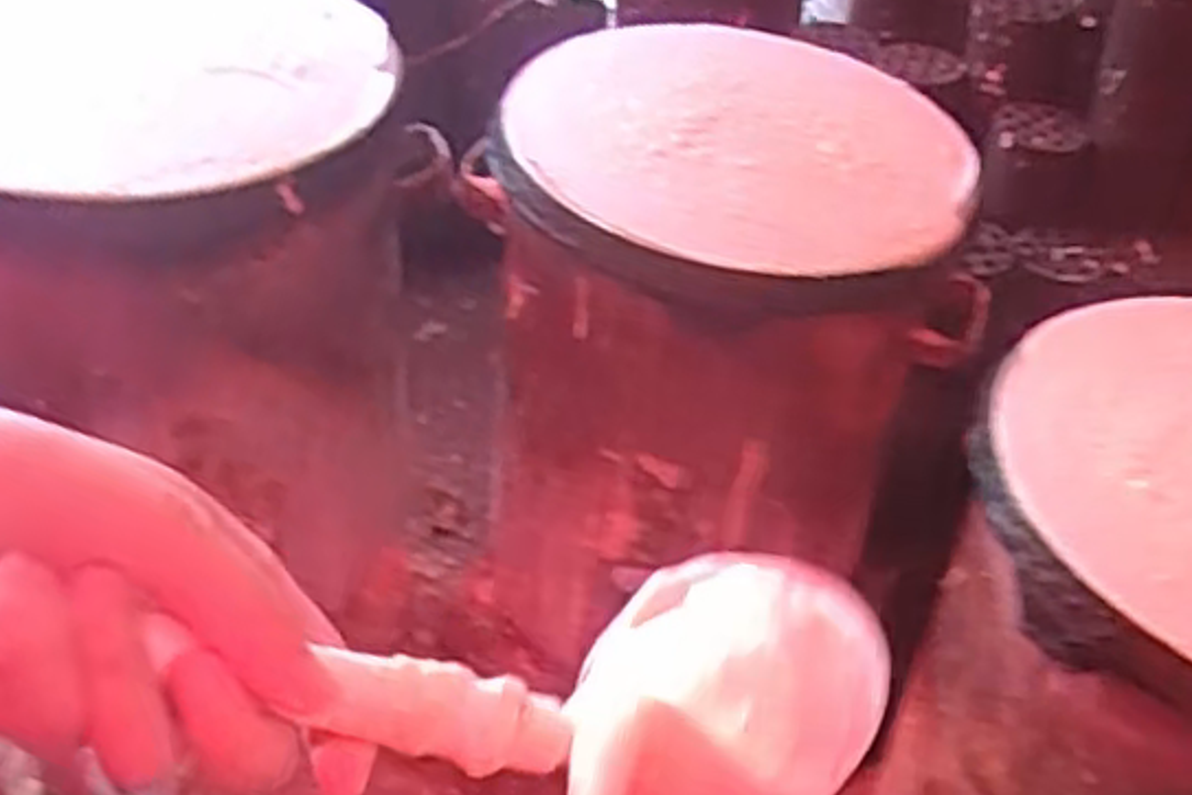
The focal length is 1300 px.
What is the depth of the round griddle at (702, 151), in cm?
105.5
